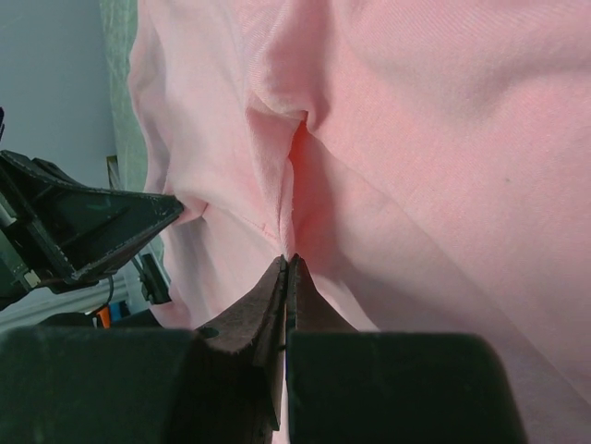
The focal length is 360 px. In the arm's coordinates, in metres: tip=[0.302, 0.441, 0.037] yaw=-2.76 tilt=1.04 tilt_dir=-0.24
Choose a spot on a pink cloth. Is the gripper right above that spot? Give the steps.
Pink cloth: at (401, 142)
Going straight down, the gripper lands at: (320, 255)
Gap right in the picture ~ 0.042 m
Gap up in the picture ~ 0.054 m
Picture right, in the arm's axes = (cos(yaw), sin(yaw)) = (cos(-2.76), sin(-2.76)) = (-0.928, -0.372)
Picture up, in the arm's axes = (-sin(yaw), cos(yaw)) = (0.372, -0.928)
Move = gap right * picture right + gap up * picture up = 0.042 * (-0.928, -0.372) + 0.054 * (0.372, -0.928) = (-0.019, -0.066) m
New position = tip + move = (0.302, 0.441) + (-0.019, -0.066) = (0.283, 0.375) m
Distance to move = sqrt((-0.019)**2 + (-0.066)**2) = 0.069 m
Lined up (within 0.02 m)? 0.069 >= 0.02, so no
